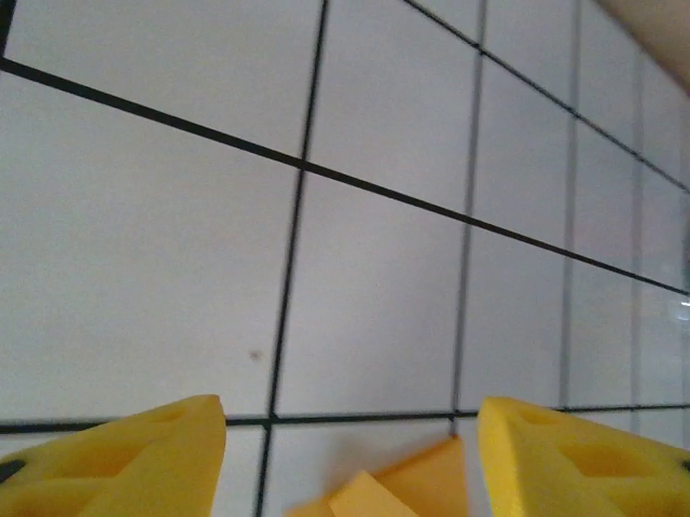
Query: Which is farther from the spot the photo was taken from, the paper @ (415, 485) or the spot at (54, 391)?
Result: paper @ (415, 485)
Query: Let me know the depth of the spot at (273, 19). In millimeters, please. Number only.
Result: 169
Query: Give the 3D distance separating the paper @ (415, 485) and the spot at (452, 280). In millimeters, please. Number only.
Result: 99
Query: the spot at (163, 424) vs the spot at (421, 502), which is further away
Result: spot at (421, 502)
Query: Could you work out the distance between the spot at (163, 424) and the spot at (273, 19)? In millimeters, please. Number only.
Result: 157
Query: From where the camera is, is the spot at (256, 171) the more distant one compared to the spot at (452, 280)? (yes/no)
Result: no
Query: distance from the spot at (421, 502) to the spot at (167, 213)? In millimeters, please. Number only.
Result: 168
